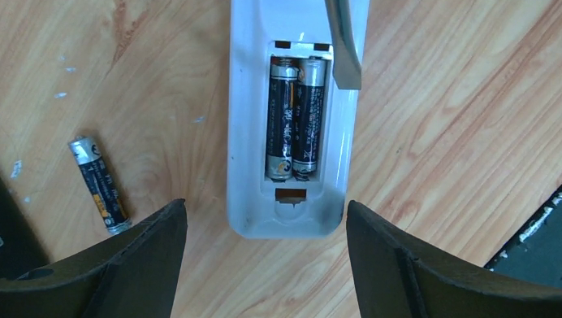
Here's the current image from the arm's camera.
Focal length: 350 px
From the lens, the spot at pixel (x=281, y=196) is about 0.14 metres away.
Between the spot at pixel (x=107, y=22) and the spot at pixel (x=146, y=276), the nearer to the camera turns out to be the spot at pixel (x=146, y=276).
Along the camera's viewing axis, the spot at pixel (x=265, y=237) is 0.14 metres out.
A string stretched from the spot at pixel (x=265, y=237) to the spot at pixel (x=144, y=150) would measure 0.06 metres.
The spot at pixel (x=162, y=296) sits 0.11 metres from the camera.
